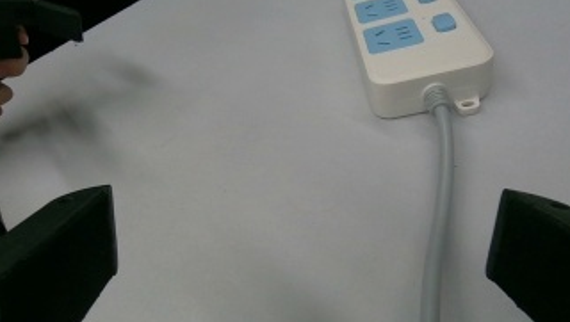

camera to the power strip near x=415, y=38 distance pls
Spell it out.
two hundred fifty-three millimetres
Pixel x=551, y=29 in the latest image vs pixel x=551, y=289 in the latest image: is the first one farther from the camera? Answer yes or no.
yes
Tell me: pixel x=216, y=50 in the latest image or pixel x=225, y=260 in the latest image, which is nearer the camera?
pixel x=225, y=260 in the latest image
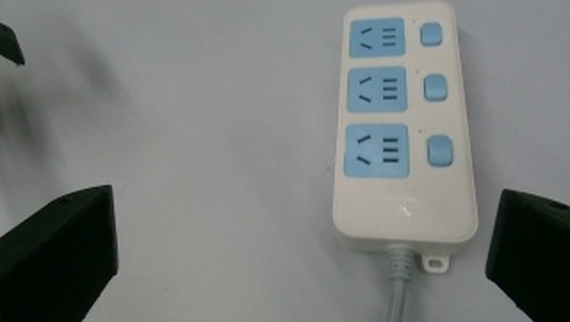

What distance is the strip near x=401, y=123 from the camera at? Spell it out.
two hundred twenty-two millimetres
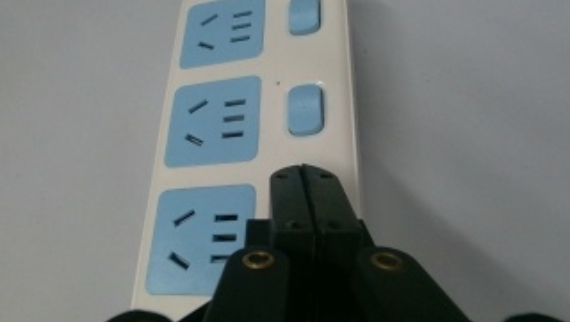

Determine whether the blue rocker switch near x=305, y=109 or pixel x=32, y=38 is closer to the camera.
the blue rocker switch near x=305, y=109
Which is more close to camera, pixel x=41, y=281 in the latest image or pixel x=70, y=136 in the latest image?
pixel x=41, y=281 in the latest image
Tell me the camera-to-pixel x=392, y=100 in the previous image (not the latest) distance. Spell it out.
two hundred thirty millimetres
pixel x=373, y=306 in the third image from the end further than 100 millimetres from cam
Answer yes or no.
yes
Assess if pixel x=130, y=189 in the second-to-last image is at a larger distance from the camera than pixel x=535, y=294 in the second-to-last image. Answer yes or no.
yes
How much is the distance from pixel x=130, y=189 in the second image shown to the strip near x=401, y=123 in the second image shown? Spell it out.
one hundred eighty-five millimetres
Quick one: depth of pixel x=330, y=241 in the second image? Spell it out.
two hundred twenty-six millimetres
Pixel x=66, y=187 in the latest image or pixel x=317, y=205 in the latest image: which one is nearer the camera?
pixel x=317, y=205 in the latest image
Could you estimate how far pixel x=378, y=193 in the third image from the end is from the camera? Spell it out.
two hundred thirteen millimetres
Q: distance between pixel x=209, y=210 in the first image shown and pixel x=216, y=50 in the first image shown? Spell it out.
two hundred one millimetres
